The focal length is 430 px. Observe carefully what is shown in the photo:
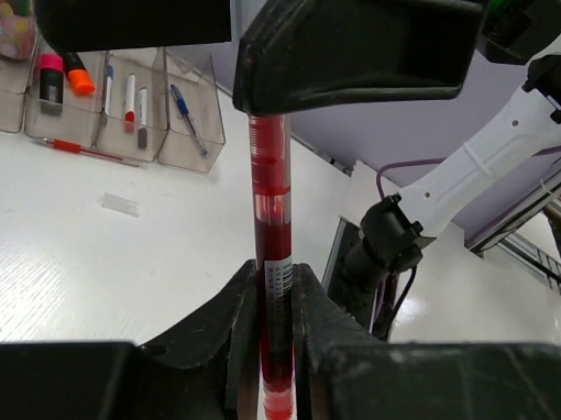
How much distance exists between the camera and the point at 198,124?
2.231ft

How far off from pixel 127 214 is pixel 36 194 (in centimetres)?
9.5

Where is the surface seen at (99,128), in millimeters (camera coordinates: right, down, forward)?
(-218, -99, 527)

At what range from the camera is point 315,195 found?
2.360ft

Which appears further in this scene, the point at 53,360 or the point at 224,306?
the point at 224,306

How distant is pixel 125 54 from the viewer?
0.699 m

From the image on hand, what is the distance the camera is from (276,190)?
0.334 feet

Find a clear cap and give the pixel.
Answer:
[270, 195]

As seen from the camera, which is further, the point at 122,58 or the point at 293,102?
the point at 122,58

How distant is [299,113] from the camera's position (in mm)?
822

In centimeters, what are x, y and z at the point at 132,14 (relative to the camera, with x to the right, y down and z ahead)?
(-3.8, -5.0, 11.3)

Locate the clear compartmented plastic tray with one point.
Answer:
[160, 118]

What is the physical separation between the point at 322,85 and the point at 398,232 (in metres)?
0.461

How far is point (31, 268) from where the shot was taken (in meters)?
0.417

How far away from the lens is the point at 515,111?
445 mm

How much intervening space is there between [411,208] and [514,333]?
16.07 inches

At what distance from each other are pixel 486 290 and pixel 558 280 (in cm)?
30.4

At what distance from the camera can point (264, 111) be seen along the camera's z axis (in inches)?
3.05

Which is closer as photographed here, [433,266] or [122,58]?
[122,58]
